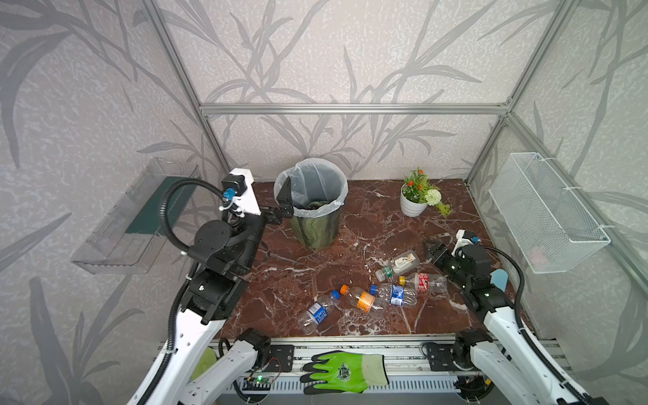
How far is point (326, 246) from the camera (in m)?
1.001
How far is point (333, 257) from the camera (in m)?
0.975
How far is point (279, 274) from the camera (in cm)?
92.7
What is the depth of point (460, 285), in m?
0.663
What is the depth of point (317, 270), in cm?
93.7
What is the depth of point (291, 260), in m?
0.964
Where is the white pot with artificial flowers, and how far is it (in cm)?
(417, 192), 99.5 cm
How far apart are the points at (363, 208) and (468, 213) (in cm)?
46.5
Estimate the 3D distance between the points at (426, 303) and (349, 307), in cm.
26.7
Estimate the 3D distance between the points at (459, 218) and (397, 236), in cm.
30.6
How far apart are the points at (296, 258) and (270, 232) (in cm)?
17.5
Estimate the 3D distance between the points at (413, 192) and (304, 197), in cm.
44.3
